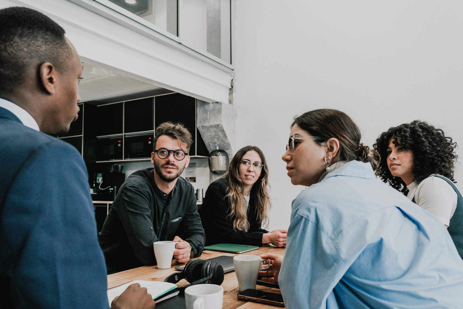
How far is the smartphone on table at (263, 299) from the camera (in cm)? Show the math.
Opposite edges: (237, 293), (283, 301)
Physical size ≈ 14.3 cm
Size in the image = √((283 - 237)² + (301 - 293)²) = 47 px
Focal length ≈ 320 px
Distance = focal length × physical size / size in the image = 320 × 14.3 / 47 = 97.4 cm
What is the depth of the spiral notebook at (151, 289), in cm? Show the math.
Opposite edges: (107, 297), (175, 285)
Physical size ≈ 21.3 cm
Size in the image = √((175 - 107)² + (297 - 285)²) = 69 px
Distance = focal length × physical size / size in the image = 320 × 21.3 / 69 = 98.8 cm
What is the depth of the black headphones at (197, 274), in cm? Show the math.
Opposite edges: (164, 281), (221, 266)
Physical size ≈ 19.6 cm
Size in the image = √((221 - 164)² + (281 - 266)²) = 59 px
Distance = focal length × physical size / size in the image = 320 × 19.6 / 59 = 106.3 cm
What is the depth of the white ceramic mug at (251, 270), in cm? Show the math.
Opposite edges: (234, 264), (270, 264)
Physical size ≈ 12.0 cm
Size in the image = 270 - 234 = 36 px
Distance = focal length × physical size / size in the image = 320 × 12.0 / 36 = 106.7 cm
